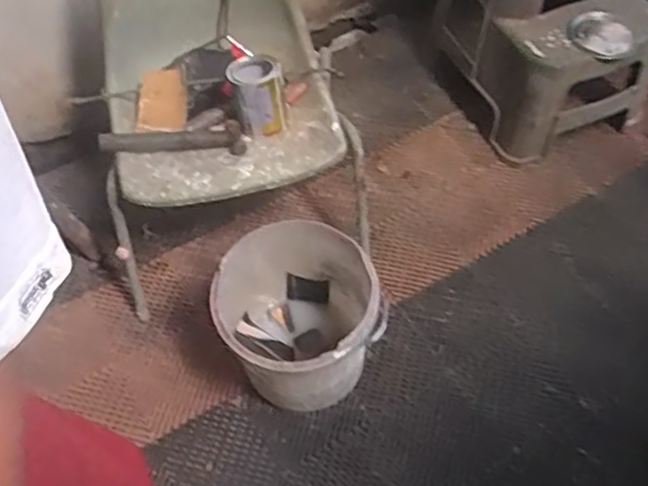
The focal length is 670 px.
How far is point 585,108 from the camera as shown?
164.6 centimetres

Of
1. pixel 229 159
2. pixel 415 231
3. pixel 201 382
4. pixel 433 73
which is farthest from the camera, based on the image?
pixel 433 73

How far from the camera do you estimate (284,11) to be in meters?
1.452

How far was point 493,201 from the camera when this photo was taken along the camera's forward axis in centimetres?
167.3

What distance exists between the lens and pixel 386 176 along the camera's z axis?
172.2 cm

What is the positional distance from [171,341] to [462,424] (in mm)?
659

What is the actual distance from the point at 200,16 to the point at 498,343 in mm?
958

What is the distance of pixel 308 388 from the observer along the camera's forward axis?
1241 mm

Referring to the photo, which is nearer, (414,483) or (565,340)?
(414,483)

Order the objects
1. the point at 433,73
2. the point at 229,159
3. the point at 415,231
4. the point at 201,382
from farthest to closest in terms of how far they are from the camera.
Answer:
1. the point at 433,73
2. the point at 415,231
3. the point at 201,382
4. the point at 229,159

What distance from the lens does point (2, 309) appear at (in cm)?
32.0

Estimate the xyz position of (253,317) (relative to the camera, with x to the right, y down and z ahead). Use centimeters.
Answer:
(-15.1, 16.1, 143.6)

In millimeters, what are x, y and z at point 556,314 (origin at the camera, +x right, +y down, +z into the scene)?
(525, 161, 1501)

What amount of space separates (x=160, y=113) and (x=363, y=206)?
1.518 feet

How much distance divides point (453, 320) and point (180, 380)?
2.035 feet

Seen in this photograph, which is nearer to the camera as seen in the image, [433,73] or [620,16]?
[620,16]

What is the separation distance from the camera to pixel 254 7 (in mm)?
1446

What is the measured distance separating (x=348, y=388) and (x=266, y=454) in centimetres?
21.7

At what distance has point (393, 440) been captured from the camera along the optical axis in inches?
53.98

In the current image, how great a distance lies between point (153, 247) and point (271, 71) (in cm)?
55.2

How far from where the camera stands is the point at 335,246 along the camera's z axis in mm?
1292

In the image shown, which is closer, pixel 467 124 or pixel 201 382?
pixel 201 382

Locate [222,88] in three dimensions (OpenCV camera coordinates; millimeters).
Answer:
(-209, -317, 1369)
